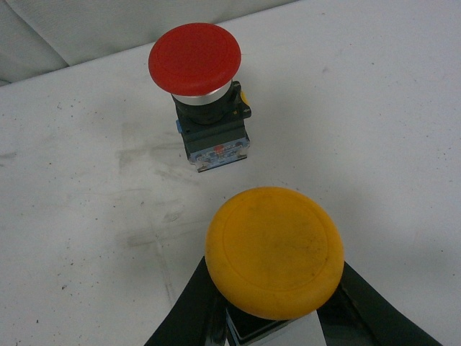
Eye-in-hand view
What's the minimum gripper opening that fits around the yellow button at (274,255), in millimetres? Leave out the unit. 35
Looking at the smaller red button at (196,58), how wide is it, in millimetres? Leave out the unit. 38
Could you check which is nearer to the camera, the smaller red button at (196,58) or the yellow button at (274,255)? yellow button
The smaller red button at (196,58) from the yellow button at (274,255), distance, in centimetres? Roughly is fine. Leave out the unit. 9
